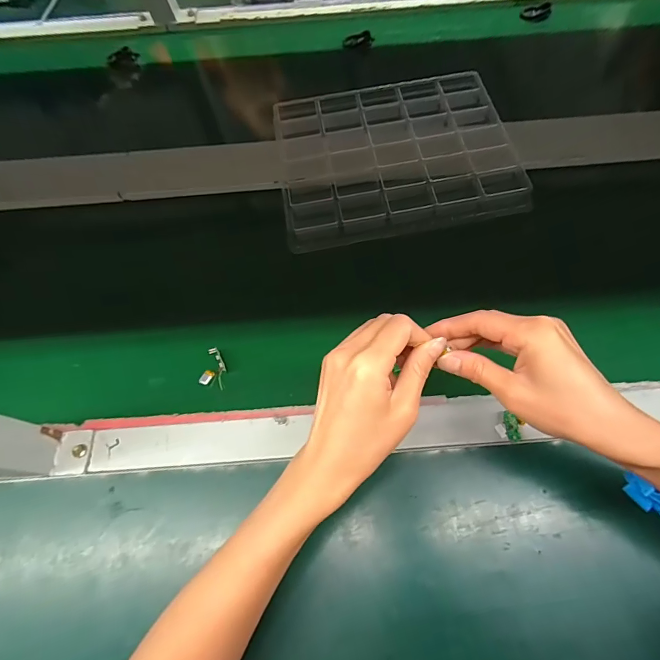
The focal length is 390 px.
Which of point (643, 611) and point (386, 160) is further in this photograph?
point (386, 160)

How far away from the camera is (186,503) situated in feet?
1.199

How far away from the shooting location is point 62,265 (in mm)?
774

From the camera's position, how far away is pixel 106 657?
1.077 feet

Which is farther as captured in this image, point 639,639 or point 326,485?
point 639,639

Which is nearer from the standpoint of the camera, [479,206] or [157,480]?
[157,480]

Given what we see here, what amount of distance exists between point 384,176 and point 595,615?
1.556ft

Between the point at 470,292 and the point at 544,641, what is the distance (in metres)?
0.357

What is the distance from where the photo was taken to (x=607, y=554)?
29.7 centimetres

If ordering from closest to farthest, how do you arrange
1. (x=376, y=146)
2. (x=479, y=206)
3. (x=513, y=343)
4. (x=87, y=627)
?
(x=513, y=343)
(x=87, y=627)
(x=479, y=206)
(x=376, y=146)

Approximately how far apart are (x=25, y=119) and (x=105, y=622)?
35.21 inches

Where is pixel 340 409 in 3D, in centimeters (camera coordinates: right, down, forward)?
(0.9, 4.8, 24.2)

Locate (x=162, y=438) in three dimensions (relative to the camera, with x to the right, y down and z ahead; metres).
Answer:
(-0.154, 0.102, 0.396)

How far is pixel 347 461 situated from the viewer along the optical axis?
9.44 inches

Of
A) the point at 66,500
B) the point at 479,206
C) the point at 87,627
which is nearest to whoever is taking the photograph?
the point at 87,627

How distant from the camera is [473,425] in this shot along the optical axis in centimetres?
35.9

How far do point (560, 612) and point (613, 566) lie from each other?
0.057 metres

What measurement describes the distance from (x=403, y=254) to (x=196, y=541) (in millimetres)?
396

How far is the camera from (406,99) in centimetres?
53.2

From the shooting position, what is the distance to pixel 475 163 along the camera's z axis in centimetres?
47.2

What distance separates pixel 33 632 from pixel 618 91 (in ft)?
4.508

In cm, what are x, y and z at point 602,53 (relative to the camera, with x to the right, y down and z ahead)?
(65.6, -66.0, 86.9)

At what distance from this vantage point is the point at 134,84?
3.015 feet
